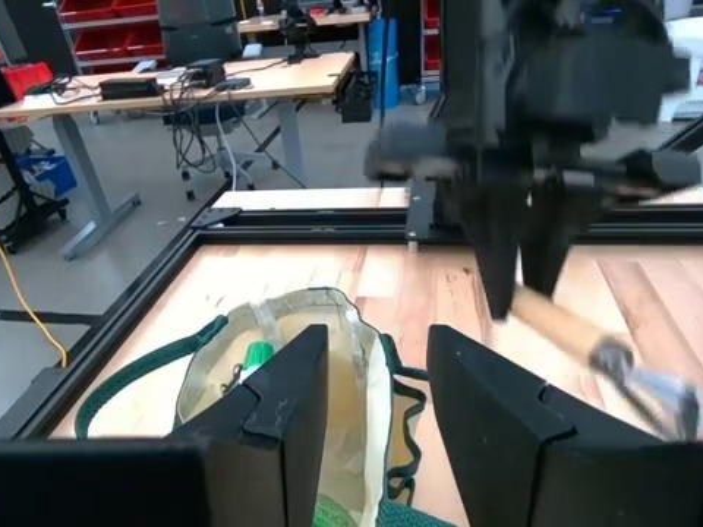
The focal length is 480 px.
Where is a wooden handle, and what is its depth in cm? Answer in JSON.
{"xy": [573, 334], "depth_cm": 21.4}
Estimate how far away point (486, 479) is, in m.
0.07
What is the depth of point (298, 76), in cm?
198.8
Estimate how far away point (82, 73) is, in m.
4.46
